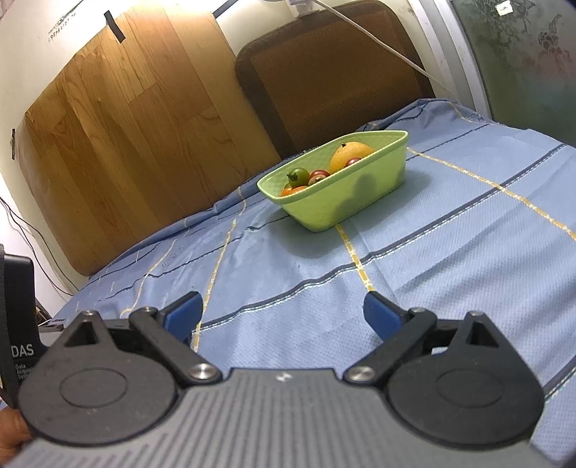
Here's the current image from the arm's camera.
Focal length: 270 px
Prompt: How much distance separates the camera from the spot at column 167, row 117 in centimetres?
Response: 49.4 cm

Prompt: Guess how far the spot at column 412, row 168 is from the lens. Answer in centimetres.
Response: 29.1 cm

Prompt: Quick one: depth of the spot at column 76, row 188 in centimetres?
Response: 54.8 cm

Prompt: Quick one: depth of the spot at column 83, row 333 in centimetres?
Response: 6.6 cm

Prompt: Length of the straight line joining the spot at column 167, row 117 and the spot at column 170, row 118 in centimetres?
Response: 0.7 cm

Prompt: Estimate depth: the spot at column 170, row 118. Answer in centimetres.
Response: 49.4 cm

